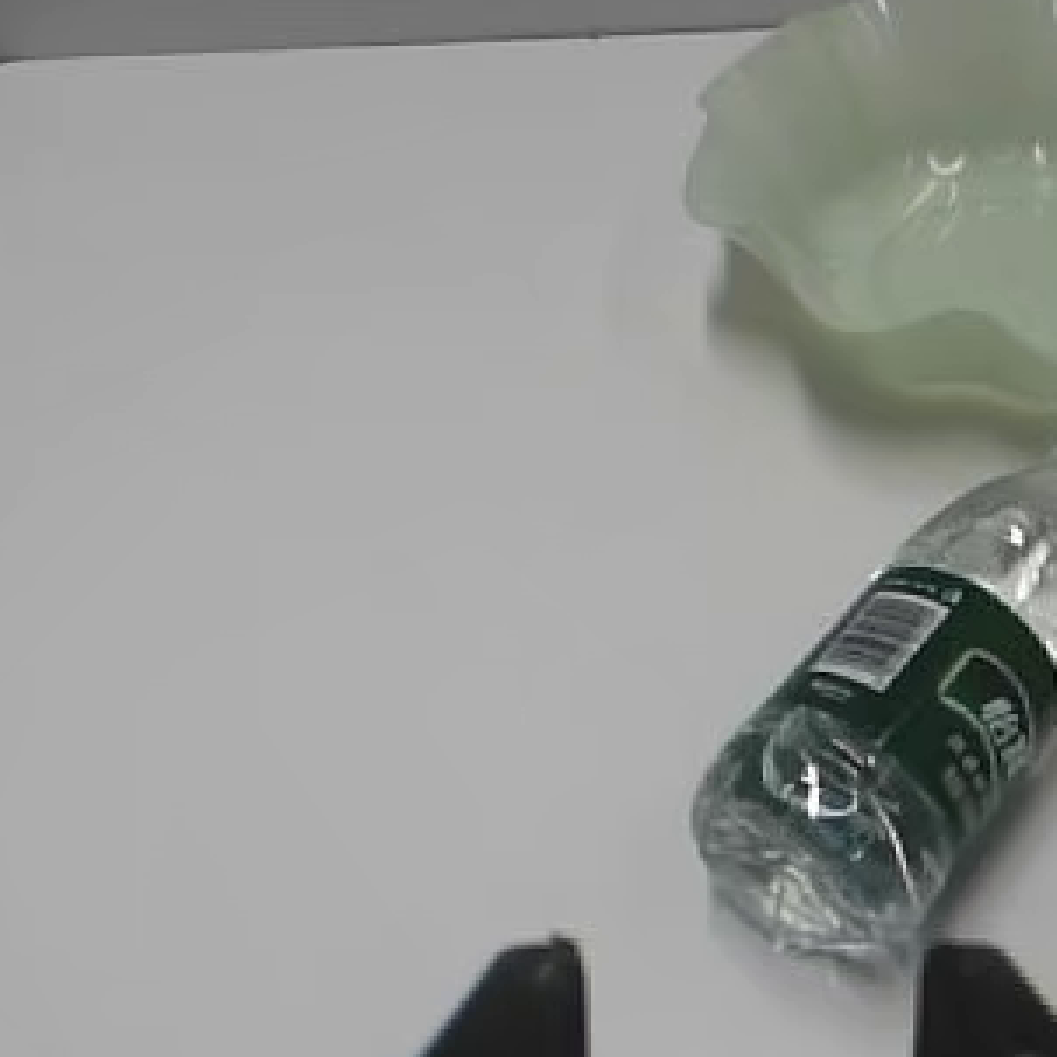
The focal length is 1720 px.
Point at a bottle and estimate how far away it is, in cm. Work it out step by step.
Position in the image: (859, 789)
Endpoints: (853, 607), (1049, 741)
Size in pixels = sqrt((1049 - 853)^2 + (741 - 607)^2) = 237 px
Real size ≈ 5.6 cm
Depth = focal length * real size / size in pixels = 1720 * 5.6 / 237 = 40.6 cm
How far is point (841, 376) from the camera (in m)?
0.554
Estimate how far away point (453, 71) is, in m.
0.695
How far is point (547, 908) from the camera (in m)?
0.417
